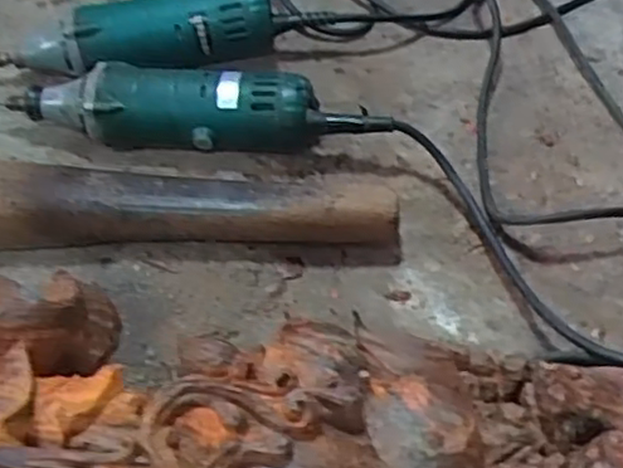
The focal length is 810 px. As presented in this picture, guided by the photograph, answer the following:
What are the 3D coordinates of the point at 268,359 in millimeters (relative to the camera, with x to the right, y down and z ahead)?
(-14, 41, 267)

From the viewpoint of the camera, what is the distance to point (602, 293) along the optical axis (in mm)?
501

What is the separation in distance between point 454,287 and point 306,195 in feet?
0.36

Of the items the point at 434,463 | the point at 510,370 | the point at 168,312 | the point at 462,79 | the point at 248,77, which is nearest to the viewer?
the point at 434,463

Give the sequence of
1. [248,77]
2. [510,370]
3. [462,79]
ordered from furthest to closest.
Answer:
[462,79], [248,77], [510,370]

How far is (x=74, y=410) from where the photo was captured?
10.80 inches

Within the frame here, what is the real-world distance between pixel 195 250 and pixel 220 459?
12.07 inches

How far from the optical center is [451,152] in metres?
0.59

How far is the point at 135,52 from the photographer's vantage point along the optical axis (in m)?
0.60

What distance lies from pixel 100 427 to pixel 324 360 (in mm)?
81

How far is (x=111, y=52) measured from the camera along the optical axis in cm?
59.6

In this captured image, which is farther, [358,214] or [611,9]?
[611,9]

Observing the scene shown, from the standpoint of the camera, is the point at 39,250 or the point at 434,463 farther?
the point at 39,250

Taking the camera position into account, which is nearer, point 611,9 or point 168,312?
point 168,312

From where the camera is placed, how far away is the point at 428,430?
0.23 meters

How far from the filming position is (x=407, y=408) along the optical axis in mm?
240

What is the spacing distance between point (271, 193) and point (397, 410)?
28.2 cm

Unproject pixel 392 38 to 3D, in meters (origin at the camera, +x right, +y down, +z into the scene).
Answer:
(0.066, -0.160, 0.665)

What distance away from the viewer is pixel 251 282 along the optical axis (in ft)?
1.66

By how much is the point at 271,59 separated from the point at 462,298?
0.26m

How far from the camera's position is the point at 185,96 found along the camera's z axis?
54.6 centimetres

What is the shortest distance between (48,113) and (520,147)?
1.098ft

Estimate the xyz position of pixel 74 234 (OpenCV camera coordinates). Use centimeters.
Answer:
(-14.6, 0.0, 50.7)
